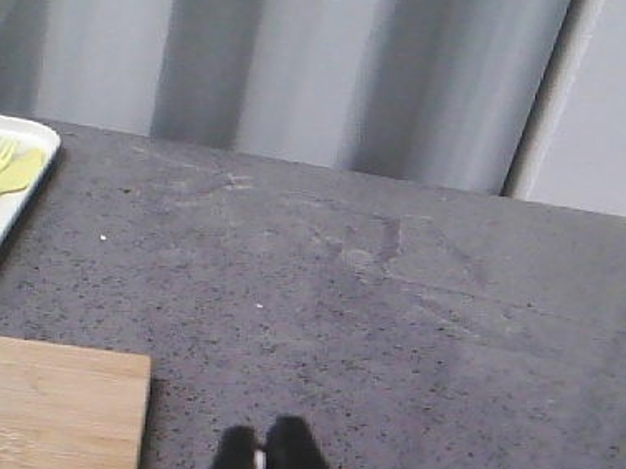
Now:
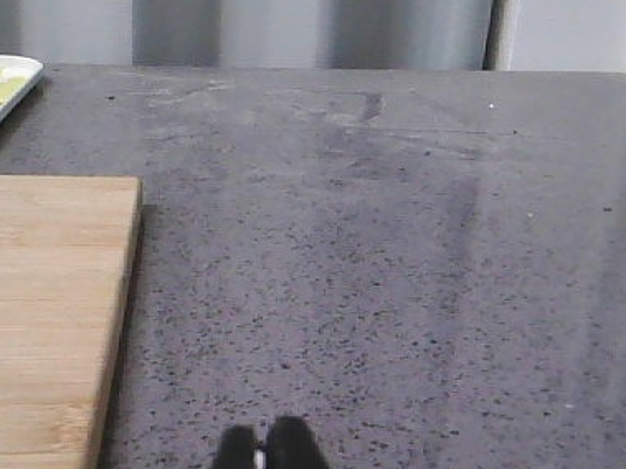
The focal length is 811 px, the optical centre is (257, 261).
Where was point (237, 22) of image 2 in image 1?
[263, 106]
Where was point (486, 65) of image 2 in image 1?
[508, 183]
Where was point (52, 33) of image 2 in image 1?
[72, 85]
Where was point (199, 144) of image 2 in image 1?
[212, 281]
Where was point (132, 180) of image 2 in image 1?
[144, 361]
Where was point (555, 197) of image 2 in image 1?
[564, 418]
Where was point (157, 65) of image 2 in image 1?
[177, 141]
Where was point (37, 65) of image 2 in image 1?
[54, 137]
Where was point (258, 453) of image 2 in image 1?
on the gripper
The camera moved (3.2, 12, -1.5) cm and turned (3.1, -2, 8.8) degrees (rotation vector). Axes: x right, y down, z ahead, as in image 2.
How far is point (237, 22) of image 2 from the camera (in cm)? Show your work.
Same point in image 1: (263, 106)
Lens distortion: small
Without the rotation = (263, 106) rotated by (-3.1, 2, -8.8) degrees = (271, 150)
Shift in y = 150 - 22 = 128 px
Pixels from centre = 150 - 261 = -111 px
Depth = (focal length * move down - pixels from centre * move ahead) / shift = (811 * 12 - (-111) * (-1.5)) / 128 = (9732 - 166.5) / 128 = 9565.5 / 128 = 74.7 cm
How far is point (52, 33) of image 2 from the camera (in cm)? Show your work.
Same point in image 1: (72, 85)
Lens distortion: small
Without the rotation = (72, 85) rotated by (-3.1, 2, -8.8) degrees = (82, 159)
Shift in y = 159 - 33 = 126 px
Pixels from centre = 159 - 261 = -102 px
Depth = (focal length * move down - pixels from centre * move ahead) / shift = (811 * 12 - (-102) * (-1.5)) / 126 = (9732 - 153) / 126 = 9579 / 126 = 76.0 cm
